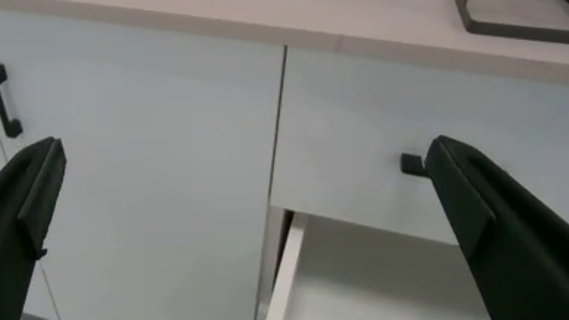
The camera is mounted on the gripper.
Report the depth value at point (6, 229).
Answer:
Looks like 8.8 cm.
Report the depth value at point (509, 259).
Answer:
Looks like 10.5 cm.
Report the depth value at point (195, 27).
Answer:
Looks like 46.4 cm.
